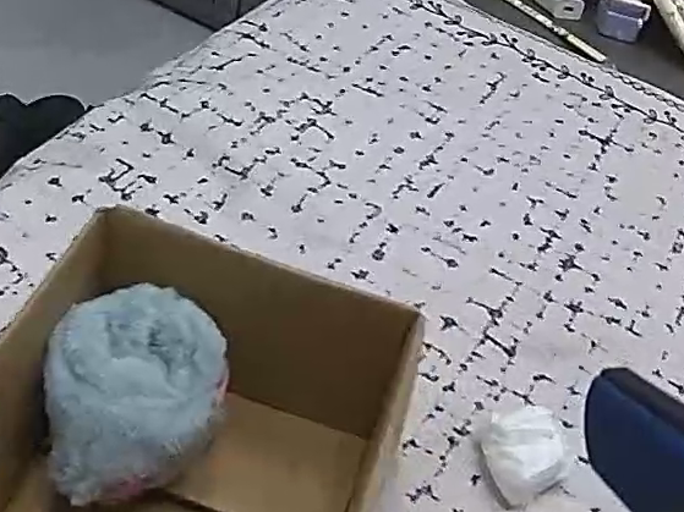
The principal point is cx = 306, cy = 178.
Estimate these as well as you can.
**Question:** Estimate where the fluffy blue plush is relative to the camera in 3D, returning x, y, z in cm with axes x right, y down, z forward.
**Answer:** -6.1, 9.8, 35.1

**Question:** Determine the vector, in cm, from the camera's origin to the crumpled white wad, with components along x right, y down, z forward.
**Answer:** 11.2, 14.0, 40.8

